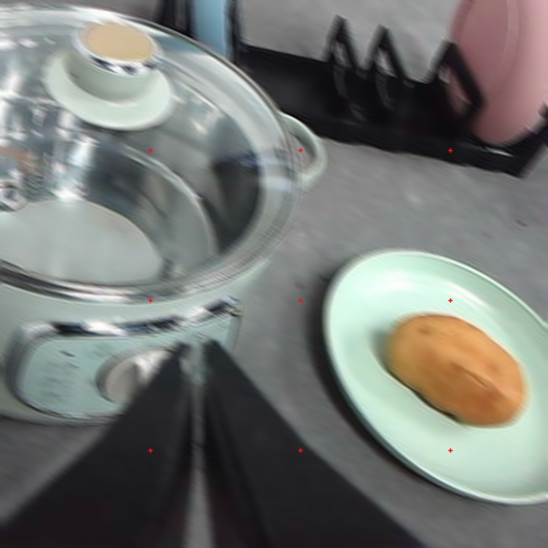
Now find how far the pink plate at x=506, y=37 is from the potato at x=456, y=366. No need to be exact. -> 33 cm.
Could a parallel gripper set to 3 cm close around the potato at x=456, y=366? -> No.
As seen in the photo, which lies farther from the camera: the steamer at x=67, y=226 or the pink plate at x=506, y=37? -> The pink plate.
